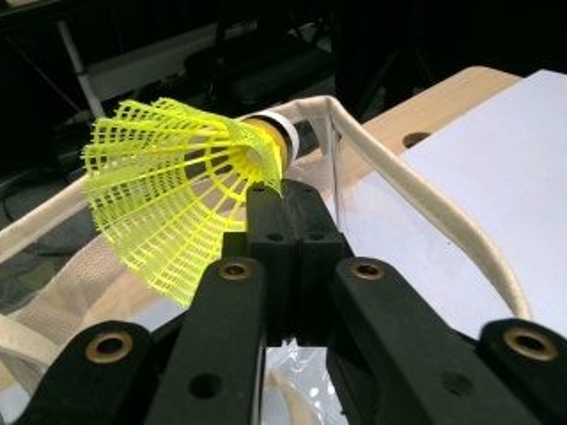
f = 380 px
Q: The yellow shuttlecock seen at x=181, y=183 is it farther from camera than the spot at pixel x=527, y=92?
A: no
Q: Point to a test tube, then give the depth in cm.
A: no test tube in this image
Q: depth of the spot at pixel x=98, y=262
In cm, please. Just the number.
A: 18.6
